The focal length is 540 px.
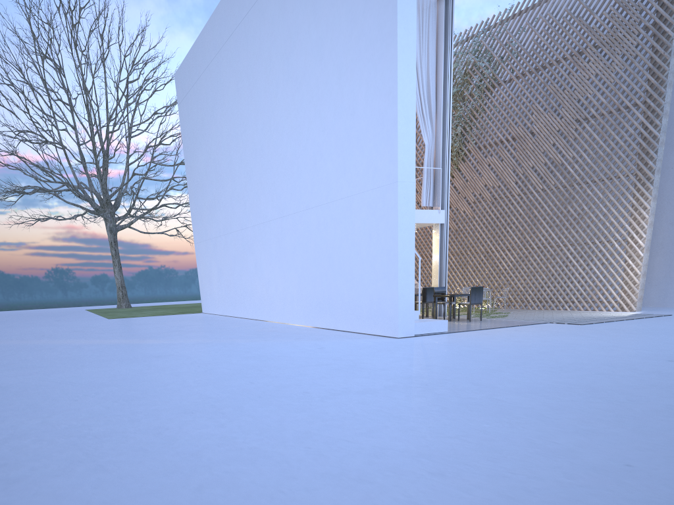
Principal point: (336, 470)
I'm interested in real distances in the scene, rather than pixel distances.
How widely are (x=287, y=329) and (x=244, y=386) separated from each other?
3843 millimetres

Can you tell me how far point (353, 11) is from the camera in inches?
197

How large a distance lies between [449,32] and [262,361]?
18.1 ft

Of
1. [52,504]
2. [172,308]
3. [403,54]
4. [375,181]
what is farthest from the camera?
[172,308]

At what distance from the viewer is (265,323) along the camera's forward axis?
8.12 m

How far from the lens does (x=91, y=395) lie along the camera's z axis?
3162 mm

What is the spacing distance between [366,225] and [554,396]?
11.9ft

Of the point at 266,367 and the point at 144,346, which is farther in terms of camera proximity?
the point at 144,346

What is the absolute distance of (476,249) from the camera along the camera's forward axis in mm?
9206

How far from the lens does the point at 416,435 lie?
6.87 feet

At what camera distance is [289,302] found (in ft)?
24.7

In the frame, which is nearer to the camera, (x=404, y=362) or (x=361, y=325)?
(x=404, y=362)

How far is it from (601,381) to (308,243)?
4747 millimetres

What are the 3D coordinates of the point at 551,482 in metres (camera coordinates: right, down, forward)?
(0.62, 0.04, 1.57)

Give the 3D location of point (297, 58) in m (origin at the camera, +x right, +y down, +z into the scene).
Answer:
(-0.44, -4.61, 6.05)

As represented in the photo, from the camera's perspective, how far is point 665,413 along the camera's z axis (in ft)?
7.36

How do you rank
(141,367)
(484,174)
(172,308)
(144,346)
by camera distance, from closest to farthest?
(141,367) → (144,346) → (484,174) → (172,308)

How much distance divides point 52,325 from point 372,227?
22.8 feet

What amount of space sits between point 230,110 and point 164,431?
25.7ft

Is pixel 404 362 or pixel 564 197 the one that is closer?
pixel 404 362

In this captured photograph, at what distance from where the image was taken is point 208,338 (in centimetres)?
622

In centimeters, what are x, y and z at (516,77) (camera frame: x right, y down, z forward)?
(264, -578, 798)

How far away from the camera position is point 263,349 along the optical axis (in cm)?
497
